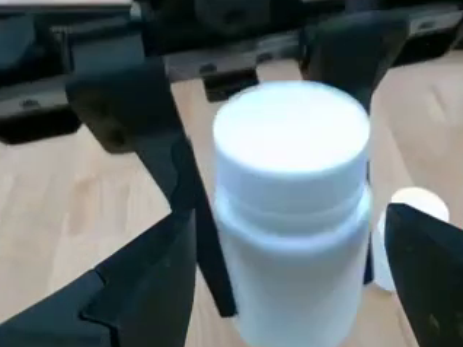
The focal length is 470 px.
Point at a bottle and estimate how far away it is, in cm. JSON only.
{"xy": [293, 220], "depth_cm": 9.9}
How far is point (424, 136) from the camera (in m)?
0.439
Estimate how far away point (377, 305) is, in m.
0.318
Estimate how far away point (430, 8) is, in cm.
16.2
